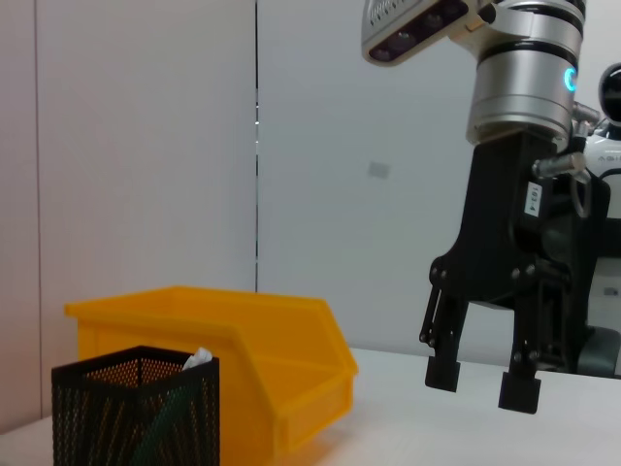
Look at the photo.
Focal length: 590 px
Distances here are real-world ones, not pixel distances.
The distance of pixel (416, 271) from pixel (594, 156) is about 167.4 centimeters.
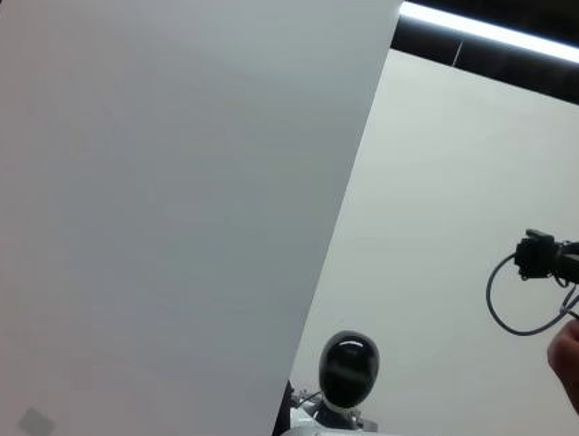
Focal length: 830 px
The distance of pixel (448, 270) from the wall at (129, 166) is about 269.0 centimeters.
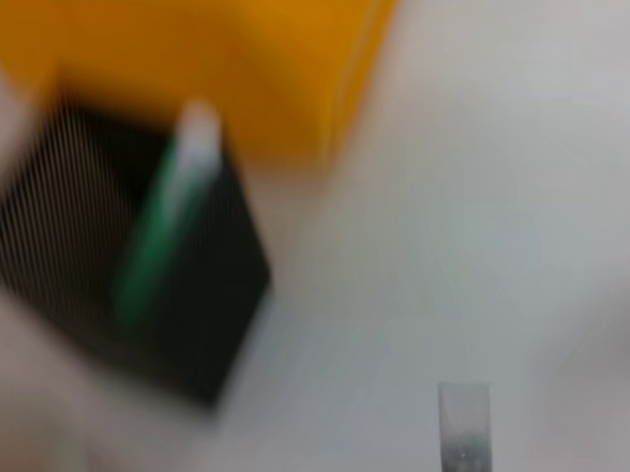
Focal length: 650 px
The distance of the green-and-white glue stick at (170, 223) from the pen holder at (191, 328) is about 5.0 centimeters.
